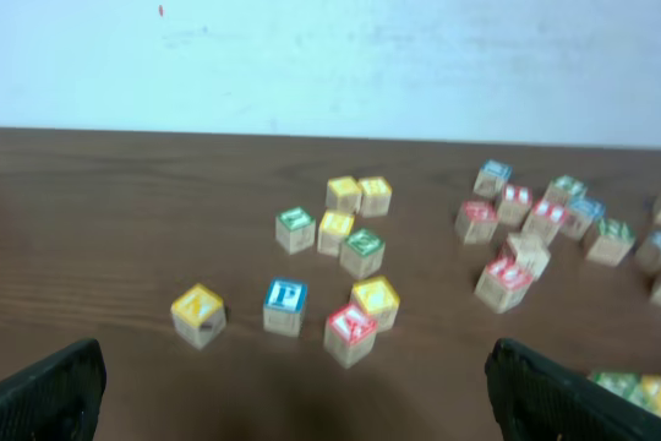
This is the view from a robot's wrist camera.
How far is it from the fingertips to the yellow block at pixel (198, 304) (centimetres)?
23.0

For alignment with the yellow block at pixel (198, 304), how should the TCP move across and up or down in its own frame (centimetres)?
7.4 to the left, 12.4 down

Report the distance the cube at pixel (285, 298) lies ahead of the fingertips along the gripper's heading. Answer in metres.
0.188

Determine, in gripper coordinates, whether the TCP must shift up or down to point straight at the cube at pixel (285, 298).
down

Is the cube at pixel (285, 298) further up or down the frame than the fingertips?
up

